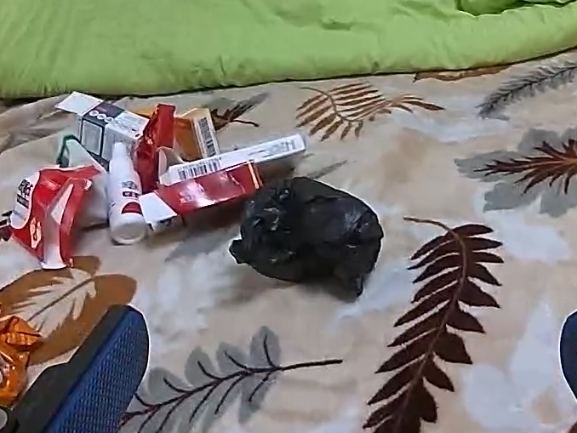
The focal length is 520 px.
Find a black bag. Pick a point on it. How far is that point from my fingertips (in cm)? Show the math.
Where the fingertips would meet: at (360, 306), depth ~ 12.9 cm
Black bag: at (310, 230), depth ~ 27.7 cm
Forward = object depth - fingertip depth = 27.7 - 12.9 = 14.8 cm
Right of the fingertips ~ -2.5 cm
Down from the fingertips ~ 0.0 cm
Distance = sqrt(forward**2 + right**2 + down**2) = sqrt(14.8**2 + (-2.5)**2 + 0.0**2) = 15.0 cm
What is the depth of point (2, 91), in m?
0.640
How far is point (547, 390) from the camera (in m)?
0.221
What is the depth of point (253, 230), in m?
0.284
